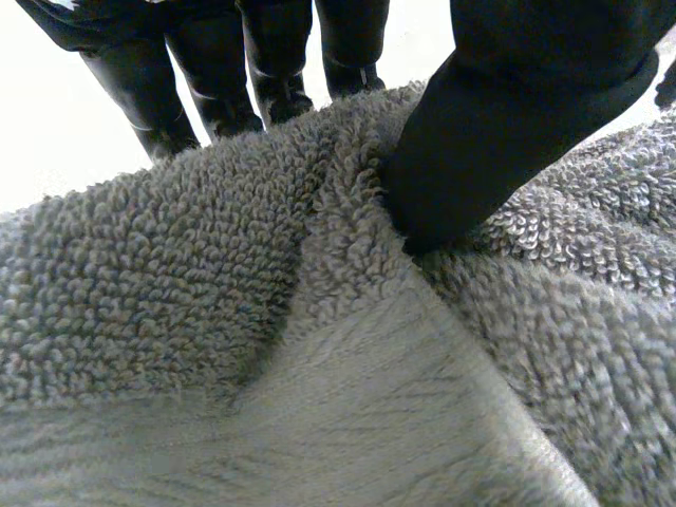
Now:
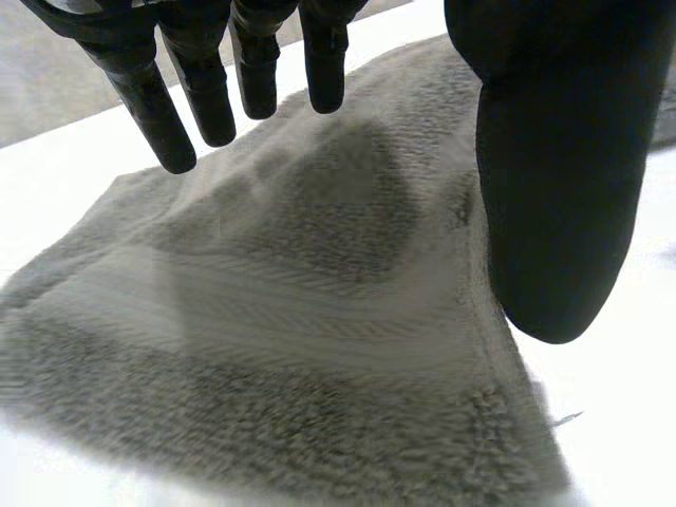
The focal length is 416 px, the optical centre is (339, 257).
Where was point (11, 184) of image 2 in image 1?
out of view
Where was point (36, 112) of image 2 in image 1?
out of view
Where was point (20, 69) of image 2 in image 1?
out of view
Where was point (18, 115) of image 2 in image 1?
out of view
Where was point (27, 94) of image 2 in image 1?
out of view
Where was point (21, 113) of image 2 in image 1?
out of view
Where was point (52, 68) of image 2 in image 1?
out of view
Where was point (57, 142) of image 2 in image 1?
out of view
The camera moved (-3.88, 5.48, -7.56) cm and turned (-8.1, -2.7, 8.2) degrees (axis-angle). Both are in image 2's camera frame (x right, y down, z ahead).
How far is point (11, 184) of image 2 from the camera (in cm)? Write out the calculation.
Same point in image 1: out of view, so can't triangulate
Estimated depth: about 43.7 cm
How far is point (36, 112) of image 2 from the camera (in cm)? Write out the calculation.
Same point in image 1: out of view, so can't triangulate
Estimated depth: about 61.5 cm
